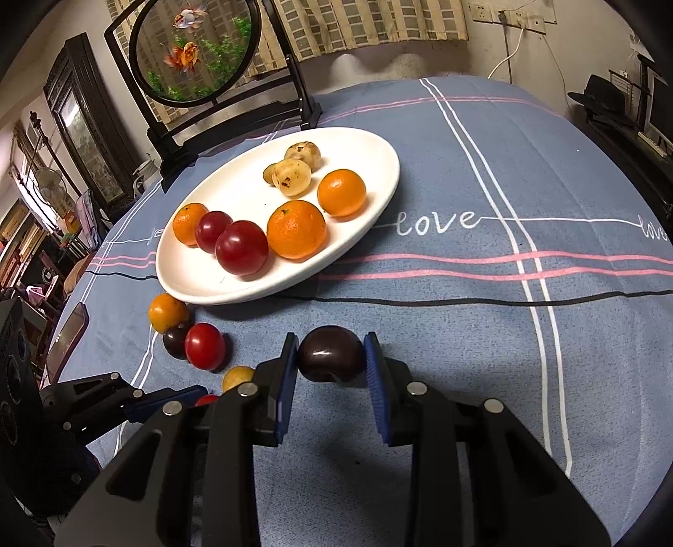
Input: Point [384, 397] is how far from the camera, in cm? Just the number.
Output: 7.5
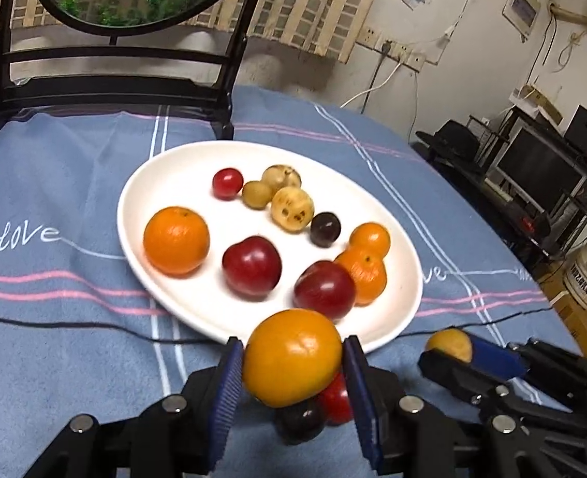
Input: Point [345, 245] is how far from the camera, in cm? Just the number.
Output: 29.8
